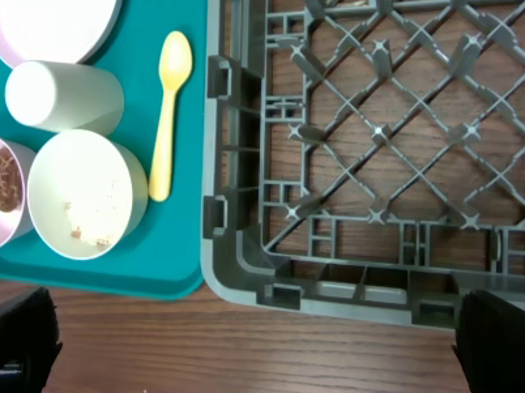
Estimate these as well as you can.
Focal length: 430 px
If someone at the camera is told to take the rightmost of the two, which do they pick, the yellow spoon at (176,55) or the cup at (64,97)? Answer: the yellow spoon
With pixel x growing to the right, is the x of the cup at (64,97) minus the x of the yellow spoon at (176,55) positive or negative? Answer: negative
